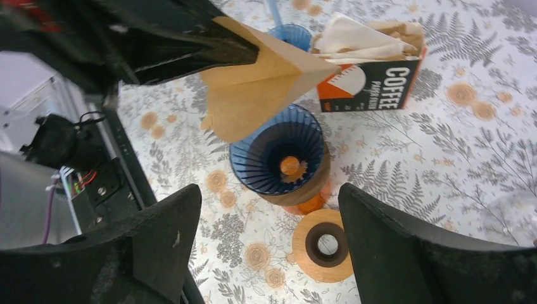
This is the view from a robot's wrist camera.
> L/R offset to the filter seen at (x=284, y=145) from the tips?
0.017 m to the right
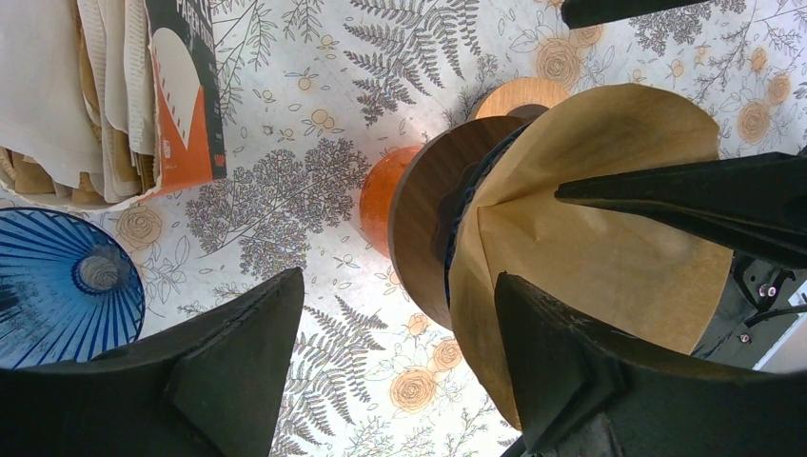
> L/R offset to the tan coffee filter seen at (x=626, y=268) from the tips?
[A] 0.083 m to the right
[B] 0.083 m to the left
A
